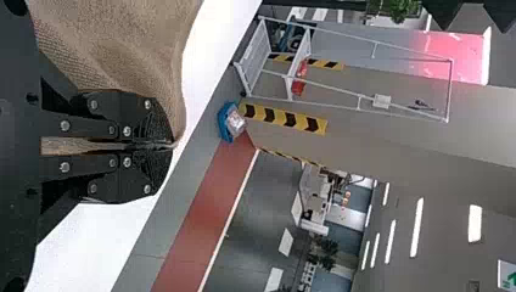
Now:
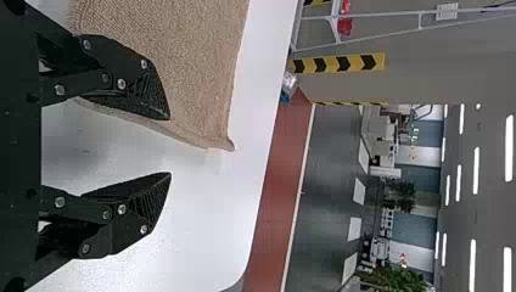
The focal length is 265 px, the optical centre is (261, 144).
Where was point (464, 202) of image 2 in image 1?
[376, 270]
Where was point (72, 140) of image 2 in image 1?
out of view
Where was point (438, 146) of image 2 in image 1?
[364, 212]
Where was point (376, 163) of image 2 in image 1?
[308, 217]
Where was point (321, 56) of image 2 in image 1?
[272, 108]
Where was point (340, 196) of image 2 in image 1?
[265, 244]
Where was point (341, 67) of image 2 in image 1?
[287, 123]
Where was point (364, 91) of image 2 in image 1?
[304, 150]
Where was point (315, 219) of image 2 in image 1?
[234, 266]
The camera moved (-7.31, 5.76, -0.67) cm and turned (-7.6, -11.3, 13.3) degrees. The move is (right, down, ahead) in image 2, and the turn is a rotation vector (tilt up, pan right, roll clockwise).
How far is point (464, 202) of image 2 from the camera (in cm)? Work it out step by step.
Match in image 1: (376, 270)
Lens distortion: small
Corrected for the turn = (376, 270) rotated by (7.6, 11.3, -13.3) degrees = (462, 204)
Disparity in x = 462 - 464 = -2 px, too small to triangulate
Depth ≈ 763.0 cm
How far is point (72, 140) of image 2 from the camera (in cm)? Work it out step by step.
Match in image 1: out of view, so can't triangulate
Depth ≈ 18.0 cm
